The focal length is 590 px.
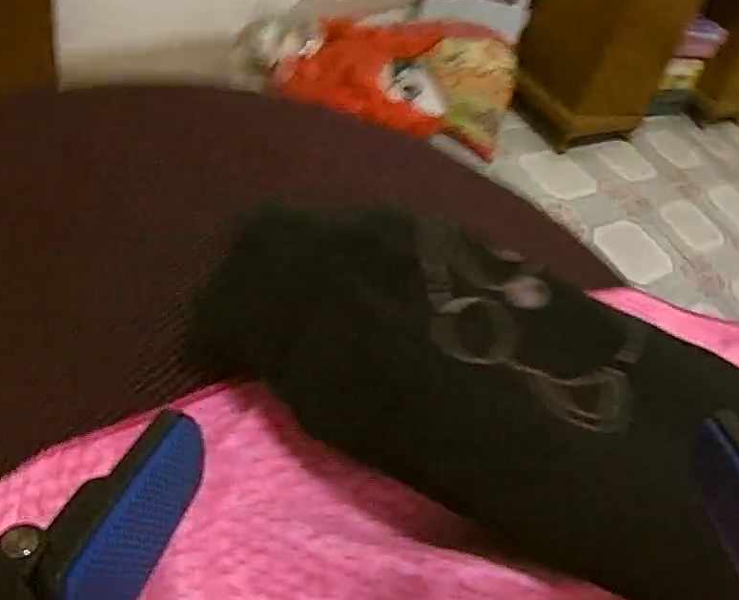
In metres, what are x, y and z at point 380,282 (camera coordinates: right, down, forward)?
(0.004, -0.006, 0.194)

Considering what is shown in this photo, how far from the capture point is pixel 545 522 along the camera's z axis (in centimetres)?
16.3

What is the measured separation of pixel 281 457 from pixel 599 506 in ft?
0.344

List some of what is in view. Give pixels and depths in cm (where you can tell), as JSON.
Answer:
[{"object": "wooden desk", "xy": [641, 2], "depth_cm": 110.1}, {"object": "black garment", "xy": [507, 393]}, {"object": "tiled floor", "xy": [688, 212], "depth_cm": 139.1}]

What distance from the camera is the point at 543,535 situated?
0.543 ft

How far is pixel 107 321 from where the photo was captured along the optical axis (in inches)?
8.76

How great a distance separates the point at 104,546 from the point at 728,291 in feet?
4.850

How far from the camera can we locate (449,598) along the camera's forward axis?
6.86 inches

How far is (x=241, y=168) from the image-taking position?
0.289 metres

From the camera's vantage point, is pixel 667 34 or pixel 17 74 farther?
pixel 667 34

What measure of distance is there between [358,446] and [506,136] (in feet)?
4.458

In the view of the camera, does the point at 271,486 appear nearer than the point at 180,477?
No

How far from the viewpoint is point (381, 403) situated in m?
0.176

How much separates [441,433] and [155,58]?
4.453ft

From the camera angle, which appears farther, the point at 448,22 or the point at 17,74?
the point at 448,22

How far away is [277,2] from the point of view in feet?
4.217

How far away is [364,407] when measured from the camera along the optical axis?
0.178 metres

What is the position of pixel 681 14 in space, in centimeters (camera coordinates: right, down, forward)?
(77.2, -71.2, 118.1)
